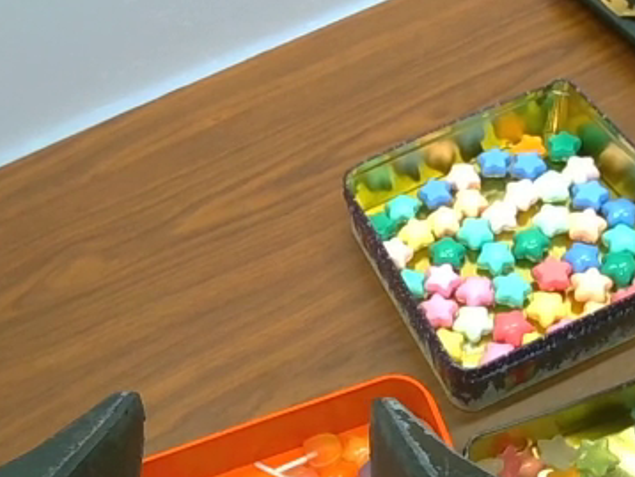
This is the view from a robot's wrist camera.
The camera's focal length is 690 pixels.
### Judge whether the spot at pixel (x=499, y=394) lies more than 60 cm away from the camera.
no

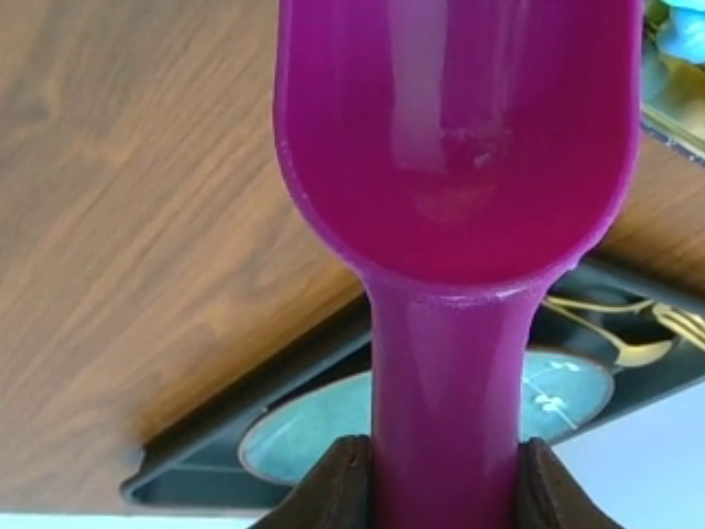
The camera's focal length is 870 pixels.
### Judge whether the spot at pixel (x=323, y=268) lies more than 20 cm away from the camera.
yes

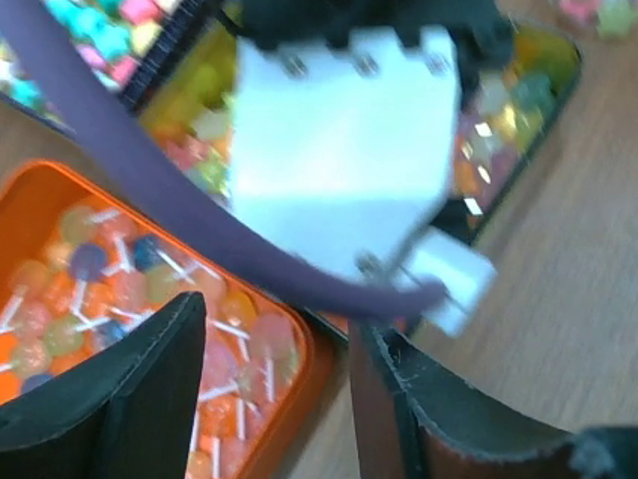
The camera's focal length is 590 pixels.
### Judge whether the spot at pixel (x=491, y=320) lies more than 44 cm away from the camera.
no

